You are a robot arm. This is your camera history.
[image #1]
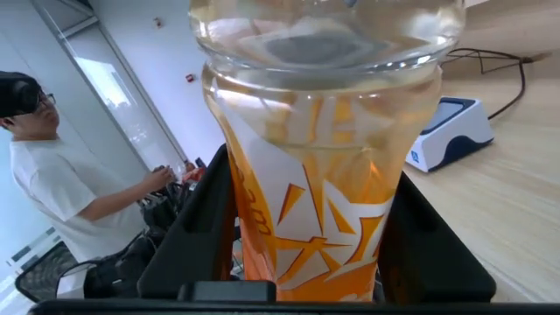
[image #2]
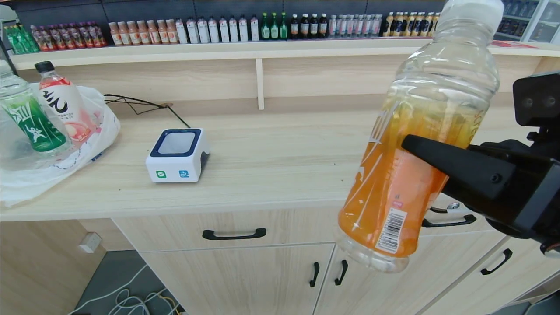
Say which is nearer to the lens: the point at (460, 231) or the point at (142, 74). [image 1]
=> the point at (460, 231)
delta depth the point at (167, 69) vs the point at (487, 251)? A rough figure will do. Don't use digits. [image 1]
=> three hundred twenty-six centimetres
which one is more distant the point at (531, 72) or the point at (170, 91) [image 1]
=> the point at (170, 91)
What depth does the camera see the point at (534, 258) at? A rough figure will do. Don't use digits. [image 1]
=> twenty-four centimetres
